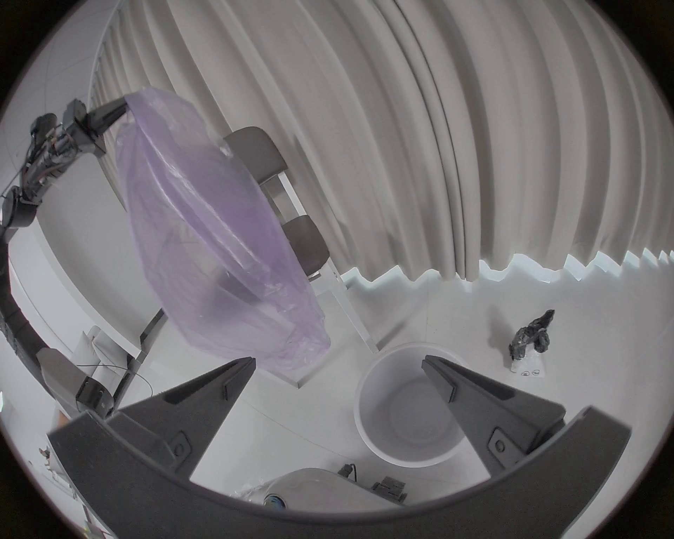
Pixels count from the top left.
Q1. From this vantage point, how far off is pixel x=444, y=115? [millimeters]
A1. That's 314 millimeters.

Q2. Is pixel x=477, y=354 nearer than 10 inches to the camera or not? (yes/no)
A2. no

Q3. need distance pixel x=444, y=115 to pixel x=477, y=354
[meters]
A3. Roughly 0.660 meters in a straight line.

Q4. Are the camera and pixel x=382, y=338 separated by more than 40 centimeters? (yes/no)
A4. yes

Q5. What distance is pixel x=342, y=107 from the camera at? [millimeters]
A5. 444 millimeters.

